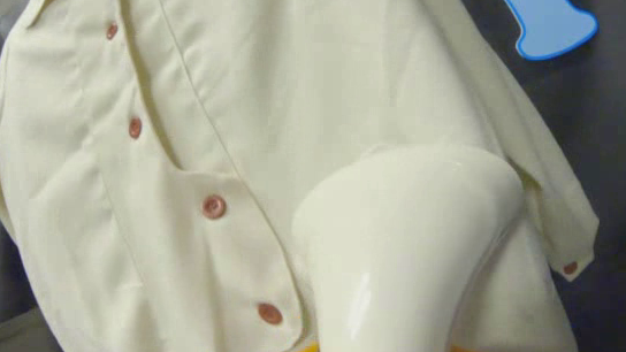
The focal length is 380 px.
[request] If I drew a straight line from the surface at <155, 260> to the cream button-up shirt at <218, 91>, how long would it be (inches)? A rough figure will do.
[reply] 5 in
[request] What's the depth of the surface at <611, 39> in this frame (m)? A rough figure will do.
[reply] 0.40 m
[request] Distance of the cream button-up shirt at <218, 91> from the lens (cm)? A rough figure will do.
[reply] 21 cm
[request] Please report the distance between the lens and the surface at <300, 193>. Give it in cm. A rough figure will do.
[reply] 19 cm
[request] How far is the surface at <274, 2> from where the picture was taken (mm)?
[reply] 211 mm
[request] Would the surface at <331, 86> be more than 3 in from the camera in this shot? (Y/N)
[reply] Y
